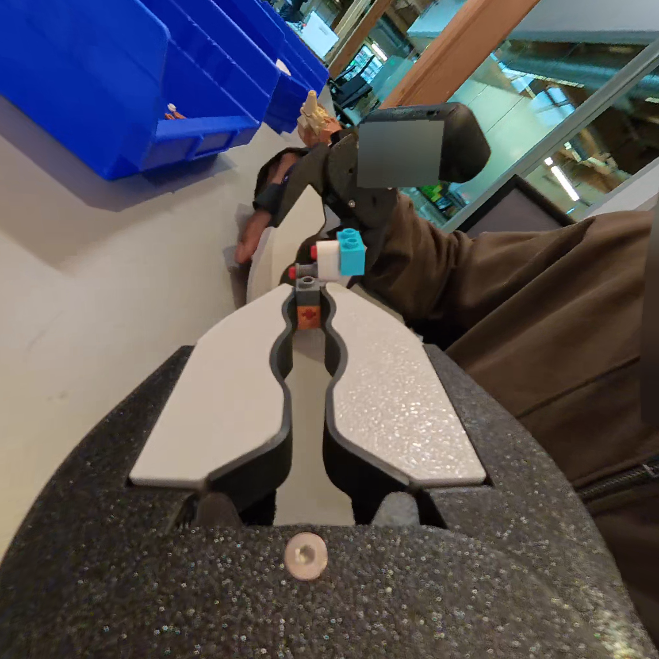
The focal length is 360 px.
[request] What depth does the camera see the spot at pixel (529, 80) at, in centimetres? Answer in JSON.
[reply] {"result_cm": 426.6}
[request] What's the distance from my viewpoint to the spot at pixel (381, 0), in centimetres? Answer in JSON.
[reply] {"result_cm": 441.8}
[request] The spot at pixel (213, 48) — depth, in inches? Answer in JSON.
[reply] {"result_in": 13.0}
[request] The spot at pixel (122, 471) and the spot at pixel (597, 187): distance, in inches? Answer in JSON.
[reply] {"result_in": 213.9}
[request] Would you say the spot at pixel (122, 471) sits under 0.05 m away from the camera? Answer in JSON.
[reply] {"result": false}
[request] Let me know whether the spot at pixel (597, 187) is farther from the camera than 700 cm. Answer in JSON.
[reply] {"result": false}
